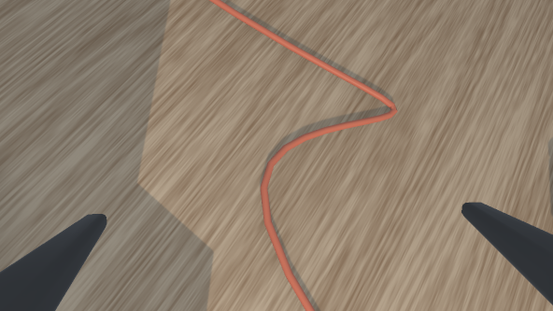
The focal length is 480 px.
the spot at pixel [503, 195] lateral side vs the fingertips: Right
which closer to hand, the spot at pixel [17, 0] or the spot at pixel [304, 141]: The spot at pixel [304, 141]
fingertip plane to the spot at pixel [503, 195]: 0.179 meters
